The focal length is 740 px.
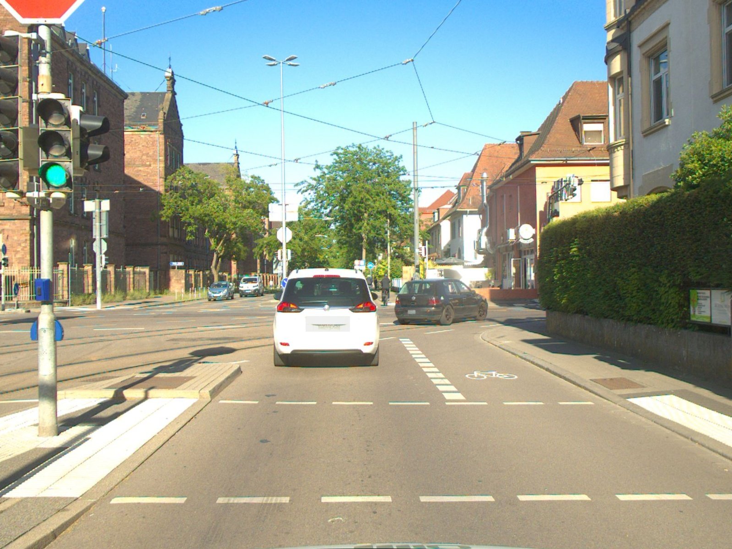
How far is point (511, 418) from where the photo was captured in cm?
817

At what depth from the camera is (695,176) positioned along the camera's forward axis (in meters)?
11.6

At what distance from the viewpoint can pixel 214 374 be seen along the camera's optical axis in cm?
1063

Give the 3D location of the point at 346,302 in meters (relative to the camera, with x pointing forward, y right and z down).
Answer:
(11.81, -0.31, 0.43)

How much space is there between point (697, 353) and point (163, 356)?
9.57 meters

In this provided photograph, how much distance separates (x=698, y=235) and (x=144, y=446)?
7707 mm

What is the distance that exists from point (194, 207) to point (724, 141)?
71.6 m

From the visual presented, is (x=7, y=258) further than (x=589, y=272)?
Yes

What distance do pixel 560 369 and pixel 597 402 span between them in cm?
254

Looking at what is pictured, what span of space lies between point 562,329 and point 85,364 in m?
10.3

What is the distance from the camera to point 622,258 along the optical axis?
12826mm

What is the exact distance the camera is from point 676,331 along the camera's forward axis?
10995mm

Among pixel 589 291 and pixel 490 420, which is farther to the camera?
pixel 589 291

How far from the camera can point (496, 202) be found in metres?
53.0

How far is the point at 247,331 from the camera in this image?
20.4 metres

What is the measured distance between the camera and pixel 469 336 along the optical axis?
18585 mm

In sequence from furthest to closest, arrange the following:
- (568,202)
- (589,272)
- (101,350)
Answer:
(568,202) > (101,350) > (589,272)

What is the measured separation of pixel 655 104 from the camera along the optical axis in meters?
20.1

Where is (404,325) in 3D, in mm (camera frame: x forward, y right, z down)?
(22499, 1184, 1489)

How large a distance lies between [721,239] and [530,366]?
397cm

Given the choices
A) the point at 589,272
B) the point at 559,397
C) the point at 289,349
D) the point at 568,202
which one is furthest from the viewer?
the point at 568,202

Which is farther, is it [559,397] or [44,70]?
[559,397]

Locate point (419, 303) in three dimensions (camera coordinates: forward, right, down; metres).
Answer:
(22.14, 1.60, 0.82)
